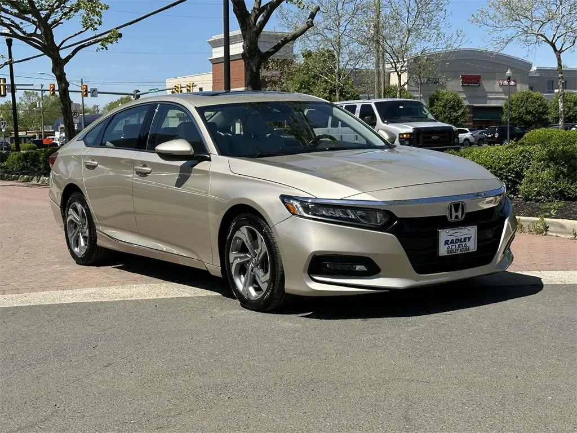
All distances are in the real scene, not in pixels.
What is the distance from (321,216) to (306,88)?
139ft

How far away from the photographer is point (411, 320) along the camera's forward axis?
16.3 feet

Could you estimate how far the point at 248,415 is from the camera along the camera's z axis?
3.48 meters

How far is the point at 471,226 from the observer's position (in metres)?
5.11

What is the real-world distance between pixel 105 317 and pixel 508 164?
23.5 feet

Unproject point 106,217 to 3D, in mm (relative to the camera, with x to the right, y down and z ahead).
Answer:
(-1769, 8, 6918)

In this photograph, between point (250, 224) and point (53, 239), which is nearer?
point (250, 224)

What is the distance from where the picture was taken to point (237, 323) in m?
5.10

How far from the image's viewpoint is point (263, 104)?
635cm

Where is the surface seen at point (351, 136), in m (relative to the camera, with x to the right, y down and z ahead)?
(0.57, -0.73, 6.52)

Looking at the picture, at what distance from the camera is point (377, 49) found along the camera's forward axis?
3088 cm

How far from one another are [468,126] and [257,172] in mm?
71056

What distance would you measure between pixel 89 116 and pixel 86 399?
169ft

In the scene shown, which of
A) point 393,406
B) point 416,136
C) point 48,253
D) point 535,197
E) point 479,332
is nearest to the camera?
point 393,406

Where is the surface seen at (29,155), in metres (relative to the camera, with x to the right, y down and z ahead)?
(-9.15, -2.15, 25.12)

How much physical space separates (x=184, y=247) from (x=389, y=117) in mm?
13394

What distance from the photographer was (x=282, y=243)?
4.96 metres

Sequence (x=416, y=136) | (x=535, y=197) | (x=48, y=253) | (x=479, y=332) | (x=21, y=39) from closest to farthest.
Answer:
(x=479, y=332) → (x=48, y=253) → (x=535, y=197) → (x=416, y=136) → (x=21, y=39)

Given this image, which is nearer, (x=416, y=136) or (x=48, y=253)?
(x=48, y=253)

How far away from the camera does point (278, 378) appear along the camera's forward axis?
13.0 feet

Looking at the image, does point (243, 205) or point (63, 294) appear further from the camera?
point (63, 294)

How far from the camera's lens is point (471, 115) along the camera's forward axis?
7325 cm

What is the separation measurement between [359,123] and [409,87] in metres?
60.0
